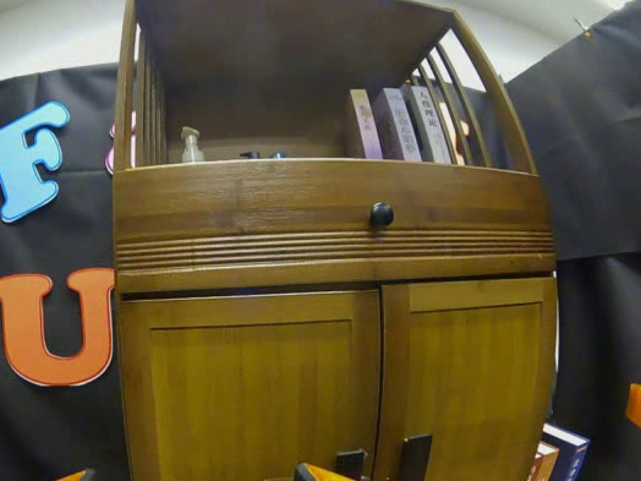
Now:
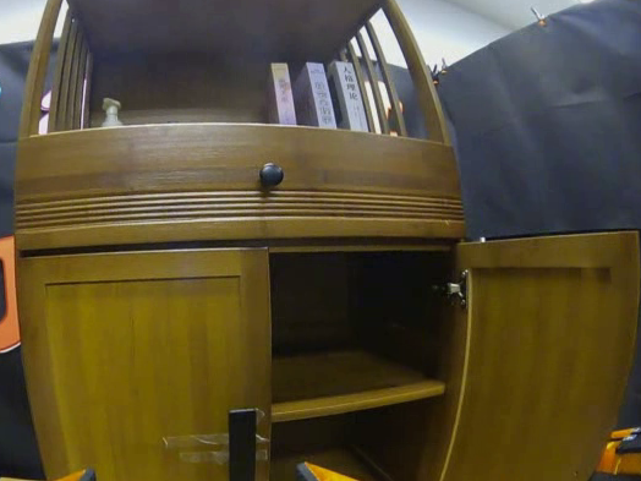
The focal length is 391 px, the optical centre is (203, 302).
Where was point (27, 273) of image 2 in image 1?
[129, 316]
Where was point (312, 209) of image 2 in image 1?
[419, 249]
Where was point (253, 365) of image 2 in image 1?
[362, 409]
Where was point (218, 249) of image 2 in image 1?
[329, 292]
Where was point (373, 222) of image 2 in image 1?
[475, 260]
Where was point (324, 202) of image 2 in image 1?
[430, 241]
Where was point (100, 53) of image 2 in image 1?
[172, 78]
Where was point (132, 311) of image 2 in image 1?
[243, 356]
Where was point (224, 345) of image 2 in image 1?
[333, 390]
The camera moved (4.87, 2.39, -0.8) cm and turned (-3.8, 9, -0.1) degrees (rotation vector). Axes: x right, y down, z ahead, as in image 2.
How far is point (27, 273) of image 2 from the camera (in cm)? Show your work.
In image 1: (129, 316)
Lens distortion: too large to triangulate
Depth by eye ~ 36.0 cm
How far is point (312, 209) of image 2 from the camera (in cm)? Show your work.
In image 1: (419, 249)
Lens distortion: too large to triangulate
Depth by eye ~ 38.6 cm
